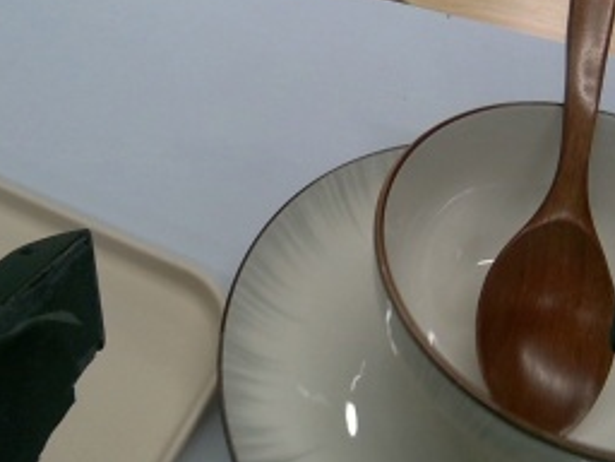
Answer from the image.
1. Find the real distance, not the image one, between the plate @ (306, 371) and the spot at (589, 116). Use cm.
roughly 12.9cm
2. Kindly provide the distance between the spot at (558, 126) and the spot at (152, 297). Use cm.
roughly 16.5cm
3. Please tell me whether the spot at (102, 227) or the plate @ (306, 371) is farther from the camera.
the spot at (102, 227)
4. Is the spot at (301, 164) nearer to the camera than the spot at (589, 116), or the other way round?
the spot at (589, 116)
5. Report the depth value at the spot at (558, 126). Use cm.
roughly 17.4cm
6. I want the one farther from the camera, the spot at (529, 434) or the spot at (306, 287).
the spot at (306, 287)
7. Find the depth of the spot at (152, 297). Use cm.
roughly 21.4cm
